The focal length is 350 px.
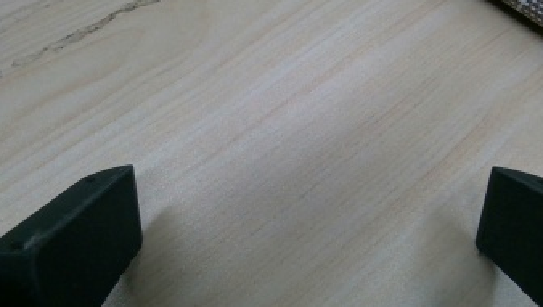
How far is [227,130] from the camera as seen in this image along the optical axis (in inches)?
4.47

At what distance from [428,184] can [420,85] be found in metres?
0.04

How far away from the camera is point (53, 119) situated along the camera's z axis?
0.12m

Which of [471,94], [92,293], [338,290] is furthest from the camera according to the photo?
[471,94]

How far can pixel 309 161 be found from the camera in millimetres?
108

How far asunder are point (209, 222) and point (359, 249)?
1.68 inches

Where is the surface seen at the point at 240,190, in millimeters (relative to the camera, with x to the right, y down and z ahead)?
(-9, 11, 104)

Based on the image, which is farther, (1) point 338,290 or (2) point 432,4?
(2) point 432,4

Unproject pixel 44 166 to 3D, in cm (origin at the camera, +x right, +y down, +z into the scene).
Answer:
(-7.1, 0.4, 10.9)

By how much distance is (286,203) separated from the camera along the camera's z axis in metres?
0.10

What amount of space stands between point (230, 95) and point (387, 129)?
5.4cm

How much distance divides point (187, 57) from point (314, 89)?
4.8 centimetres

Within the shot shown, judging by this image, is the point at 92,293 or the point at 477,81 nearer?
the point at 92,293

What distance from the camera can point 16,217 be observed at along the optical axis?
10.2 cm

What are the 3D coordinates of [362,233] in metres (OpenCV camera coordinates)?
(0.026, 0.023, 0.098)

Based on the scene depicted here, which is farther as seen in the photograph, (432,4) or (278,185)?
(432,4)

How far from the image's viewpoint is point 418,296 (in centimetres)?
9.0

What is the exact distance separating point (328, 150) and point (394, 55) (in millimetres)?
47

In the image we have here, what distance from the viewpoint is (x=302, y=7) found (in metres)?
0.14

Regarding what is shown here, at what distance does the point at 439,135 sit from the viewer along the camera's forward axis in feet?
0.36

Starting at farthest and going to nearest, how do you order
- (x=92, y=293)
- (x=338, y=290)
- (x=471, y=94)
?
(x=471, y=94) → (x=338, y=290) → (x=92, y=293)

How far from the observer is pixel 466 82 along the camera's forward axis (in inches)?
4.74

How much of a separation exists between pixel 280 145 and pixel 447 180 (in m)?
0.05
